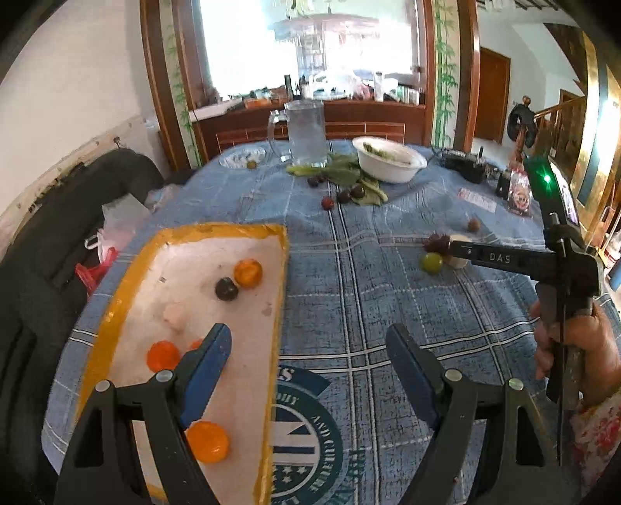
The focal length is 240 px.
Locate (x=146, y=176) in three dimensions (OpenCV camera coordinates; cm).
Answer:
(-86.7, -45.7, 100.0)

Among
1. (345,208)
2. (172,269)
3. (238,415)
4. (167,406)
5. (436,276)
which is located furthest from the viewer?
(345,208)

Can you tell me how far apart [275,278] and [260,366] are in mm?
102

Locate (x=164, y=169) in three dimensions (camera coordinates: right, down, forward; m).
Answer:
(-1.018, -0.647, 1.363)

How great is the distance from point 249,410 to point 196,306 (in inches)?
5.25

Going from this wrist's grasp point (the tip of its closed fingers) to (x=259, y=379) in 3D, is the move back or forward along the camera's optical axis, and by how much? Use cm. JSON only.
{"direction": "forward", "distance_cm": 5.6}

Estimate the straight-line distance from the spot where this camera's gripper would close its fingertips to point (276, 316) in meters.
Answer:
0.072

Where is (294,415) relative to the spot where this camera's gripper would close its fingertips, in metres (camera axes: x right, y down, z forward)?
(-0.012, 0.089, 0.033)

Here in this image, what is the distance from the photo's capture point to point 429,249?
10.85 inches

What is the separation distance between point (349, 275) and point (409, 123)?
3.445ft

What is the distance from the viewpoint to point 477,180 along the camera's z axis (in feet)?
1.394

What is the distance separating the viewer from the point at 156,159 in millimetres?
1290

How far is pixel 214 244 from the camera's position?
29.9cm

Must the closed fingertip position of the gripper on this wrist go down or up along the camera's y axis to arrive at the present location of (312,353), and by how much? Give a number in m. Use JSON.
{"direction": "down", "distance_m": 0.048}

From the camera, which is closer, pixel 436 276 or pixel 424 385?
pixel 424 385

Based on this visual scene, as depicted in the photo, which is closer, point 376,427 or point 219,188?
point 376,427

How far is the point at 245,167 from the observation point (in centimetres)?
52.8

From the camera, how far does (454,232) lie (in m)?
0.312

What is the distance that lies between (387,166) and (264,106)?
2.892 ft

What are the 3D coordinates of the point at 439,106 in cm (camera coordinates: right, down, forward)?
(70.8, -84.3, 94.7)

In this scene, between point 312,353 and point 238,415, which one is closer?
point 238,415

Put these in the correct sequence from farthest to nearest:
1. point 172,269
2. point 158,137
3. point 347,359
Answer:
point 158,137, point 172,269, point 347,359

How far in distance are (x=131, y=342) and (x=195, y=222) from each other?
0.228 meters

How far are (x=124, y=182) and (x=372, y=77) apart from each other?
1.314 m

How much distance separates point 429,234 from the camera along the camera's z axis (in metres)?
0.308

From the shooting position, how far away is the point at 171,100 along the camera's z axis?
1047 mm

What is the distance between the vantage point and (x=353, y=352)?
7.83 inches
